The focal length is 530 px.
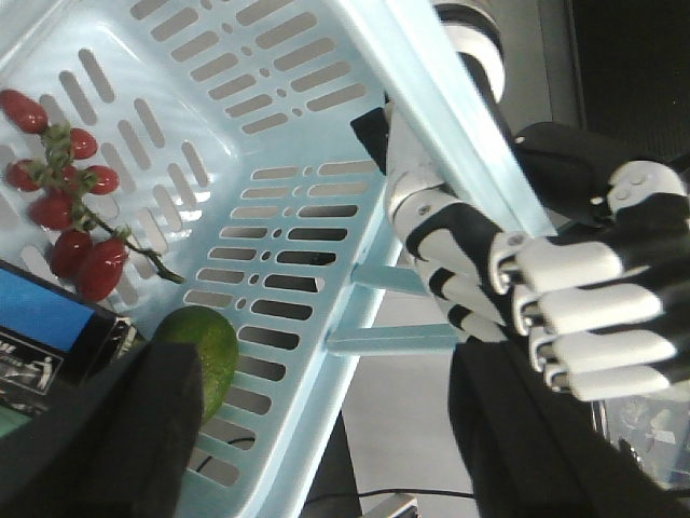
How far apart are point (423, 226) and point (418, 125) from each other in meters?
0.040

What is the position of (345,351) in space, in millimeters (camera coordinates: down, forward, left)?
(65, 296, -8)

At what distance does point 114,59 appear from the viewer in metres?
0.359

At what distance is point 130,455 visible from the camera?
7.6cm

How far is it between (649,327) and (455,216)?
0.070 meters

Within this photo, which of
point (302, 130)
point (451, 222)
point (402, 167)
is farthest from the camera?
point (302, 130)

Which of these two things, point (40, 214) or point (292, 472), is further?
point (40, 214)

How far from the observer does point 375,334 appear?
0.288 m

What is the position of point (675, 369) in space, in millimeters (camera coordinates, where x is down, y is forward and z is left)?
(43, 170, -109)

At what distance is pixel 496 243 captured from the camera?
177mm

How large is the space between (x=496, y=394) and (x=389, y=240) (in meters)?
0.251

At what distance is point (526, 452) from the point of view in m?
0.077

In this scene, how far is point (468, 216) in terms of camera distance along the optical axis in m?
0.191

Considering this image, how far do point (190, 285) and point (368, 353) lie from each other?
6.05 inches

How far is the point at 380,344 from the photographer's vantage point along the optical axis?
11.06 inches

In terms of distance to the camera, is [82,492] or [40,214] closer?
[82,492]

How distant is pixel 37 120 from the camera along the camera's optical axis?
31.9 cm

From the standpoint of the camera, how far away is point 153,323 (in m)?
0.370

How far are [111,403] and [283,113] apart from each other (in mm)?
334

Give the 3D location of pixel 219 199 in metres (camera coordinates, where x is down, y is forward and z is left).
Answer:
(-0.028, 0.409, 0.086)

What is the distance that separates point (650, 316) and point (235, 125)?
1.045 ft

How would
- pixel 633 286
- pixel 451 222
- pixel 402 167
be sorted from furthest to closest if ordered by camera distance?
pixel 402 167, pixel 451 222, pixel 633 286

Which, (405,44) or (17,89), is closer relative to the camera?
(405,44)
